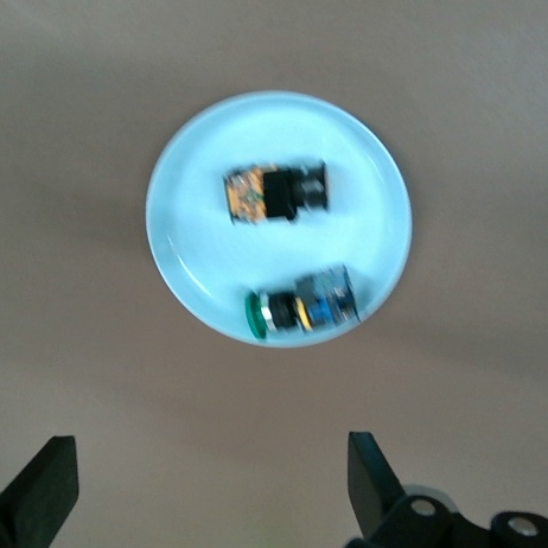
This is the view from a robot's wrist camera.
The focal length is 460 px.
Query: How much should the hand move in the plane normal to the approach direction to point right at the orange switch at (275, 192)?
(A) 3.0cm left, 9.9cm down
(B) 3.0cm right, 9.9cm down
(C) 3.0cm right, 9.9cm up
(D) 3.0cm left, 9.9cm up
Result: (C)
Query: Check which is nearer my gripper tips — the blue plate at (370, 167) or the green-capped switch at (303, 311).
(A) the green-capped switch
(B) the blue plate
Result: (A)
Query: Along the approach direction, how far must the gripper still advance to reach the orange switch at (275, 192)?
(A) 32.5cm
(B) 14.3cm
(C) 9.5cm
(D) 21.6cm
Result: (B)
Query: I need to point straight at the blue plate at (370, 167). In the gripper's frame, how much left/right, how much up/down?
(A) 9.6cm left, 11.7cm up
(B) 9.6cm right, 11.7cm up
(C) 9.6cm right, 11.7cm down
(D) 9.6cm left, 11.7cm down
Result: (B)
